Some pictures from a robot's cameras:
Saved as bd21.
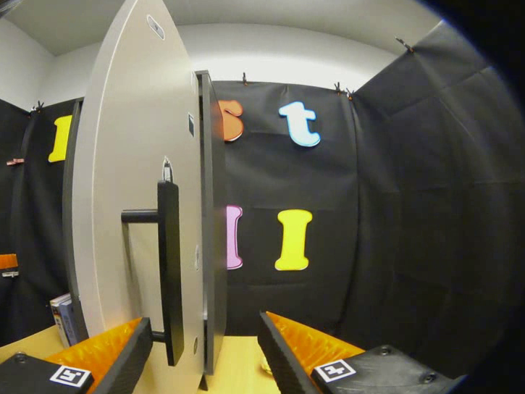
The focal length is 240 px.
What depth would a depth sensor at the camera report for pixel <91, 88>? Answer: 10.4 cm.
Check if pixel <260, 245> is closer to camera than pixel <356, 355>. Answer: No.
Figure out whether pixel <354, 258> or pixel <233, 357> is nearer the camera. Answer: Pixel <233, 357>.
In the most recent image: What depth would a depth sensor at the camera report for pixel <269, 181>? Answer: 107.1 cm.
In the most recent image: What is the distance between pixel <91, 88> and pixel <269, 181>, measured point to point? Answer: 97.7 cm.
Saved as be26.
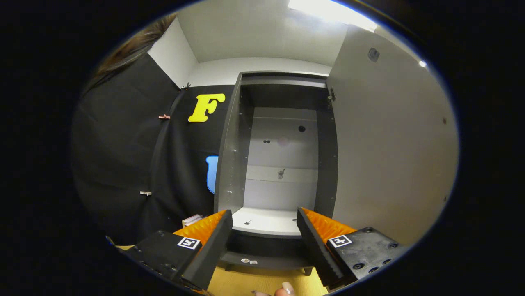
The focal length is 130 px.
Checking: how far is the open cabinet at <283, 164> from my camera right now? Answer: 63.1 cm.
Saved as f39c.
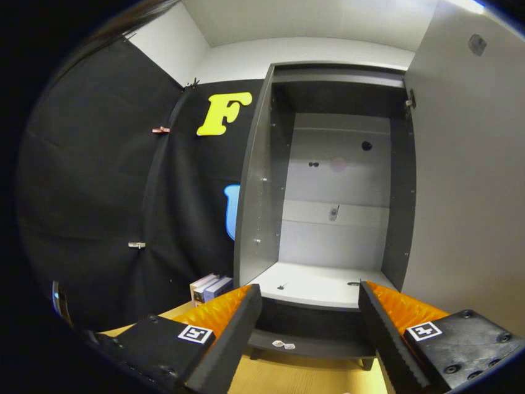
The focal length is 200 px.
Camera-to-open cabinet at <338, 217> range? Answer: 60.2 cm.
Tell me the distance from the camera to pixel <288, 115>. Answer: 61.1 cm.
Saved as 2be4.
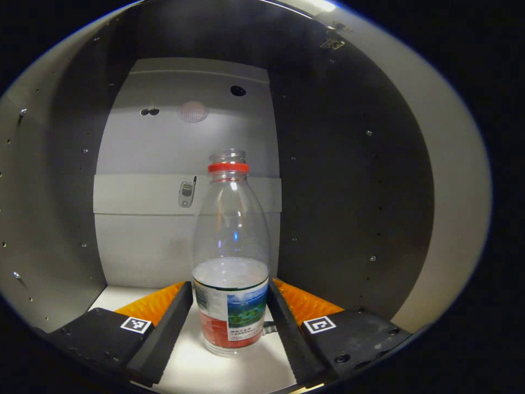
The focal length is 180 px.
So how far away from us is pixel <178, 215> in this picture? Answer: 25.7 cm.
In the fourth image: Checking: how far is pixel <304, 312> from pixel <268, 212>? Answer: 24.4 cm.
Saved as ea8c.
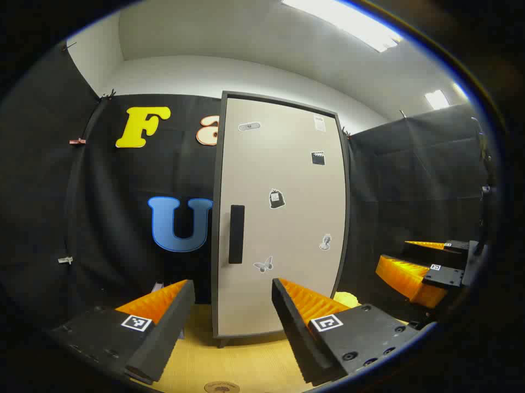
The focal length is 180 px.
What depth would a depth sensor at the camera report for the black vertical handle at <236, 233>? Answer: 35.2 cm.
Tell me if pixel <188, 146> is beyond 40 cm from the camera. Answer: Yes.
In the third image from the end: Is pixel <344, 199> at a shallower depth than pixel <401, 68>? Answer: No.
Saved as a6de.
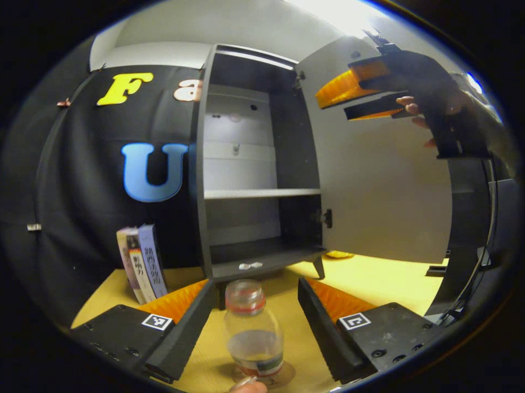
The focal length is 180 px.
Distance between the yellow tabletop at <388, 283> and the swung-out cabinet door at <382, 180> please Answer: 37.7 cm.
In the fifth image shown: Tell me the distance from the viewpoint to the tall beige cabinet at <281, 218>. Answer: 41.3 cm.
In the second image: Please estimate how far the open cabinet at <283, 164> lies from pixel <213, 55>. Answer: 182.5 cm.
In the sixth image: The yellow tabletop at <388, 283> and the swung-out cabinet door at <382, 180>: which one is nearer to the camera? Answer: The swung-out cabinet door.
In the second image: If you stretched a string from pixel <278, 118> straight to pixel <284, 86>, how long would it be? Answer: 25.7 cm.
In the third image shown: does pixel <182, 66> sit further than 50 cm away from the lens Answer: Yes.
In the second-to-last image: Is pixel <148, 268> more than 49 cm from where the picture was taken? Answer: Yes.
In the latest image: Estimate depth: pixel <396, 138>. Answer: 28.0 cm.
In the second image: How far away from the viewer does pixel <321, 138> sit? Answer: 57.9 cm.
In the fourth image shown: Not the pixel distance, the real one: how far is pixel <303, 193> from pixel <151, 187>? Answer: 24.6 cm.
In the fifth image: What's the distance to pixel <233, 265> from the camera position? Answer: 37.6 cm.
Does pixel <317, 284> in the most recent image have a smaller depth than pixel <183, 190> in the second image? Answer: Yes.
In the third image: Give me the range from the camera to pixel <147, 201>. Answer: 99.8 cm.
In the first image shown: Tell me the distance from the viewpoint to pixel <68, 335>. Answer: 42.3 cm.
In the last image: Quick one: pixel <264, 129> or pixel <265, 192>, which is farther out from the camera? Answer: Pixel <264, 129>.
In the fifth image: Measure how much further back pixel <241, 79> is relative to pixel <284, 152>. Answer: 63.2 cm.
